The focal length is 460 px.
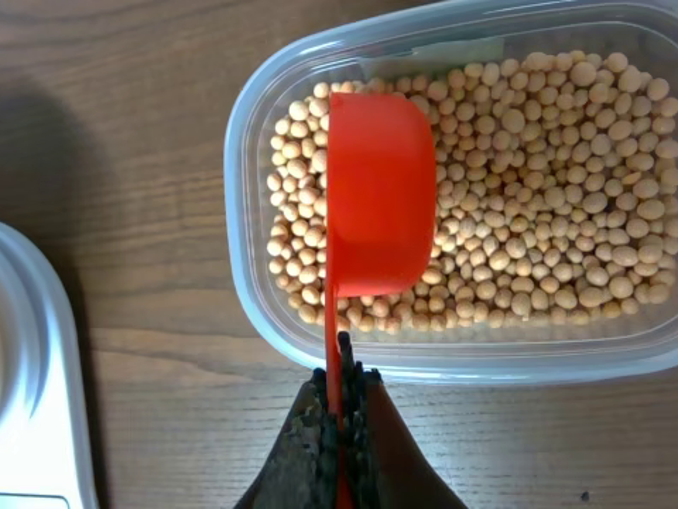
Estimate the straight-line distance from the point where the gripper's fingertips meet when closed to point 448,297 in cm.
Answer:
9.0

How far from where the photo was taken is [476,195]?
17.3 centimetres

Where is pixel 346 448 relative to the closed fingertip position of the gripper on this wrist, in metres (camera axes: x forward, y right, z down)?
(-0.023, 0.003, -0.004)

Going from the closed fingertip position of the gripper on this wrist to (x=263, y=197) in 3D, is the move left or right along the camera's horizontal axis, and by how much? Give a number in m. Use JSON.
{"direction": "left", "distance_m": 0.025}

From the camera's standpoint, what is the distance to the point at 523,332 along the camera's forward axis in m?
0.158

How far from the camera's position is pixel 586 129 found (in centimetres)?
15.6

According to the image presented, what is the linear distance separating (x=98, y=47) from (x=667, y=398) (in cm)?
33.4

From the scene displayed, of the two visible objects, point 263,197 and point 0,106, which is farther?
point 0,106

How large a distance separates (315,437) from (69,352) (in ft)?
0.747

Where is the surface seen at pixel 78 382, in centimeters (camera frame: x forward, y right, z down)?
(25.3, -14.6, 7.2)

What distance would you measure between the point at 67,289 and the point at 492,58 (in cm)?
25.5

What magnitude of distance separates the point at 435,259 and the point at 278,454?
0.392ft

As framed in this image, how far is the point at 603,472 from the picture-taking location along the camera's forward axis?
20.2cm

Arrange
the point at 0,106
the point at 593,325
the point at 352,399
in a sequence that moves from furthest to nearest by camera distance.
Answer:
the point at 0,106, the point at 593,325, the point at 352,399

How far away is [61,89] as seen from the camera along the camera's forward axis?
0.263m

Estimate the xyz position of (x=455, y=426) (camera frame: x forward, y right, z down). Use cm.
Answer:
(21.6, 5.5, 8.1)

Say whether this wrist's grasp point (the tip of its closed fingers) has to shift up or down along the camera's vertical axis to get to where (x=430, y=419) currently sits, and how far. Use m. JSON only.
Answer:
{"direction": "down", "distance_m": 0.044}

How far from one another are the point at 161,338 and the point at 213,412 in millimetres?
50

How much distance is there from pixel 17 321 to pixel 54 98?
0.430ft

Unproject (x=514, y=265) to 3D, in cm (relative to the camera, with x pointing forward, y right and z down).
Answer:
(16.9, 6.4, 0.4)

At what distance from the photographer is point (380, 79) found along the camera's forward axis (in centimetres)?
16.5

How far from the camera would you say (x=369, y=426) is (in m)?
0.071

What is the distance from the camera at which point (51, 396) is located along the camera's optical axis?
0.245m

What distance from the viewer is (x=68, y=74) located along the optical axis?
0.858 ft

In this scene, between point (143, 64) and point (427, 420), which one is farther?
point (143, 64)

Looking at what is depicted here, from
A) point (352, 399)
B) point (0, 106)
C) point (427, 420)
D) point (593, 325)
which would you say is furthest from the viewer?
point (0, 106)

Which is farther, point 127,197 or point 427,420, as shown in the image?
point 127,197
